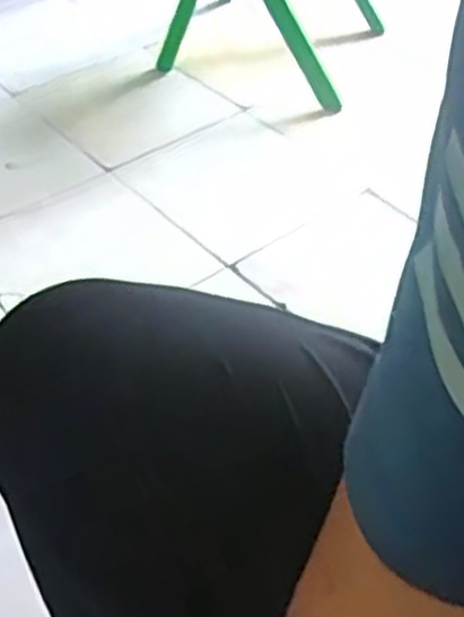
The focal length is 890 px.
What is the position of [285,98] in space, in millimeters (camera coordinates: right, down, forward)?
(101, -402, 1695)

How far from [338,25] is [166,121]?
418mm

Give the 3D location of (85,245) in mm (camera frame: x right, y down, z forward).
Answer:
(-217, -94, 1306)

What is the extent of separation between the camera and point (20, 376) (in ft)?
1.722

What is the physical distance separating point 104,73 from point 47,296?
4.045 ft

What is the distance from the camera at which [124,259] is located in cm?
127.6

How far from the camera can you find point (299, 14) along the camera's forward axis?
156.5 centimetres

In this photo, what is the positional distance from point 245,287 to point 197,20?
67.9 cm

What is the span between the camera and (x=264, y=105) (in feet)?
5.424

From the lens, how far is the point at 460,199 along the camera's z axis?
262mm

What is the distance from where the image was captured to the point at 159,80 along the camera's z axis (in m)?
1.589

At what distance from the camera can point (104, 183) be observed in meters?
1.395

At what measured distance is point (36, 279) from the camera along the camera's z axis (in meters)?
1.274

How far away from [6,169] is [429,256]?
120.2cm

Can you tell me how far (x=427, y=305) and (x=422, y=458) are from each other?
0.048m

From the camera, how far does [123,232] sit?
1.321 metres

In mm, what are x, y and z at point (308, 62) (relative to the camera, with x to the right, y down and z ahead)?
(136, -438, 1573)
